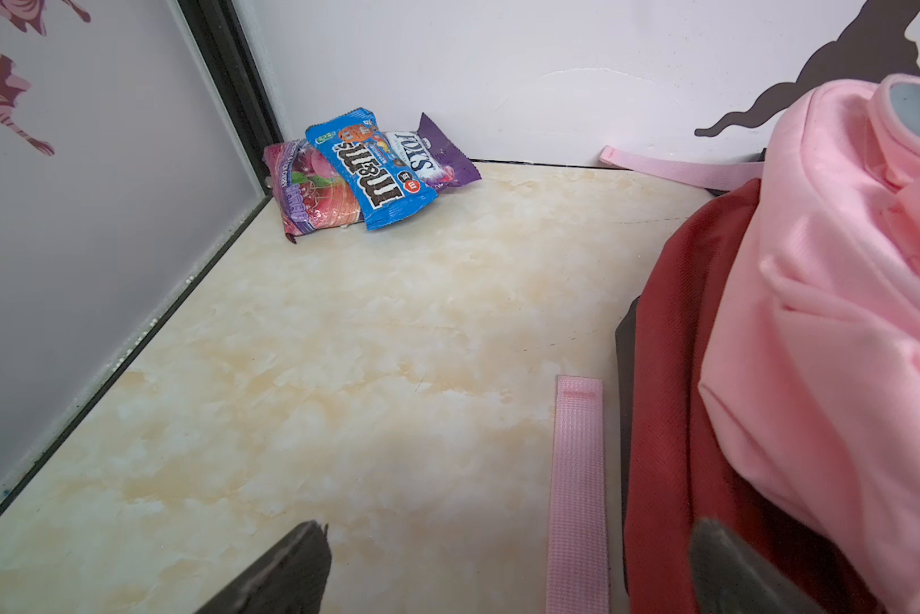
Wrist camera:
Which way should you move, and how far in each direction, so you point directly at the pink strap seen at (x=577, y=577)? Roughly is fine.
right by 32 mm, down by 68 mm
Which way should you move, and how far in each direction, so you point directly at the pink backpack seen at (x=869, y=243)? Roughly is fine.
right by 106 mm, up by 60 mm
Suppose you drive the end effector forward by 20 mm. Would you still come up short of the pink strap seen at (x=577, y=577)? True or false?
true
Teleop check — nudging the hand 70 mm forward, would it still be short of the pink backpack? True or false?
false
